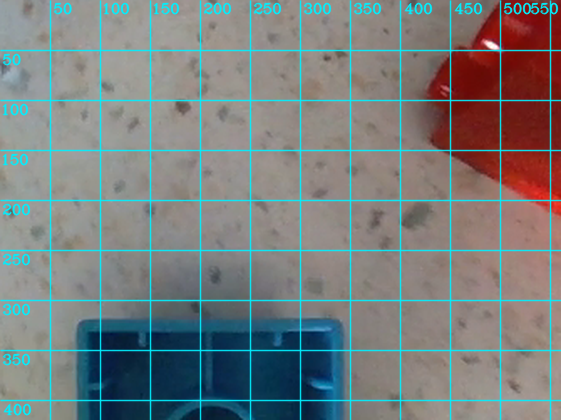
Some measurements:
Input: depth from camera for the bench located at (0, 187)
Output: 99 millimetres.
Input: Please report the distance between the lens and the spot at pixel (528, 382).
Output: 106 millimetres.
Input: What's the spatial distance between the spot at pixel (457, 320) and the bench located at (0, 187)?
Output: 75 millimetres.
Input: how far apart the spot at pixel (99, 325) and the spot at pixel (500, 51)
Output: 60 millimetres.
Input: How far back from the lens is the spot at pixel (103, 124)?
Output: 103 millimetres.
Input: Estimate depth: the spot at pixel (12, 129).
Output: 101 millimetres.
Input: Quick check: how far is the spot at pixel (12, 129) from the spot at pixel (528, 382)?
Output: 91 millimetres.
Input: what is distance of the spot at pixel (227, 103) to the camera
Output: 107 millimetres.
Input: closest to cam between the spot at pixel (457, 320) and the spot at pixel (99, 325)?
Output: The spot at pixel (99, 325).
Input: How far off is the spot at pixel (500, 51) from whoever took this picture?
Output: 87 millimetres.
